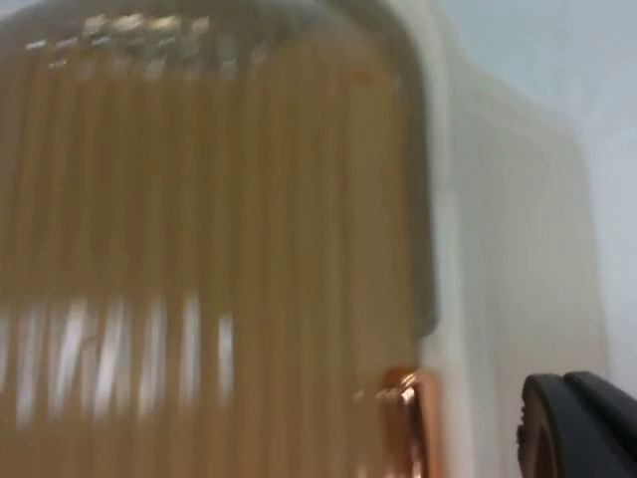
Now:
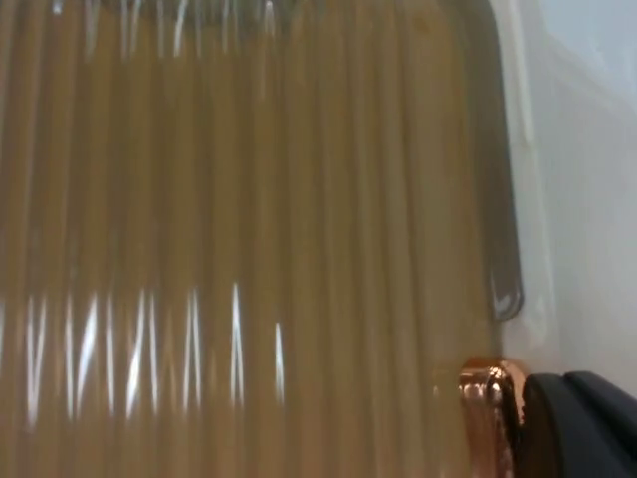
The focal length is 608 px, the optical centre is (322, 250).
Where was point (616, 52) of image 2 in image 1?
[563, 87]
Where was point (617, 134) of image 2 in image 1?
[561, 163]
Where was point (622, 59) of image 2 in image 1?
[567, 93]
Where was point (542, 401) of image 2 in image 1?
on the gripper
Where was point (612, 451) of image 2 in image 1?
on the gripper
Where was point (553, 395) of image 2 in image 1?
on the gripper
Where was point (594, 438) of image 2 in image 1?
on the gripper
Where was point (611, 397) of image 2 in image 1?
on the gripper
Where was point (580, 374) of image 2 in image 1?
on the gripper
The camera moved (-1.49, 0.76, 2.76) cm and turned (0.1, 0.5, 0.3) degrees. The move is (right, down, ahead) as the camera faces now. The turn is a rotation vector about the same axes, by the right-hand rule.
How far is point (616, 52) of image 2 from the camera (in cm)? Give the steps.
Match in image 1: (563, 87)
Lens distortion: small
Corrected for the turn = (563, 87) rotated by (-0.1, -0.5, -0.3) degrees = (556, 87)
Shift in x = 556 − 616 = -60 px
Pixels from centre = 556 − 322 = 234 px
Depth = (focal length × move right − pixels from centre × move ahead) / shift = (608 × (-1.49) − 234 × 2.76) / (-60) = (-905.92 − 645.84) / (-60) = -1551.76 / (-60) = 25.9 cm
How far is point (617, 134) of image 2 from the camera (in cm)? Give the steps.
Match in image 1: (561, 163)
Lens distortion: small
Corrected for the turn = (561, 163) rotated by (-0.1, -0.5, -0.3) degrees = (554, 163)
Shift in x = 554 − 617 = -63 px
Pixels from centre = 554 − 322 = 232 px
Depth = (focal length × move right − pixels from centre × move ahead) / shift = (608 × (-1.49) − 232 × 2.76) / (-63) = (-905.92 − 640.32) / (-63) = -1546.24 / (-63) = 24.5 cm
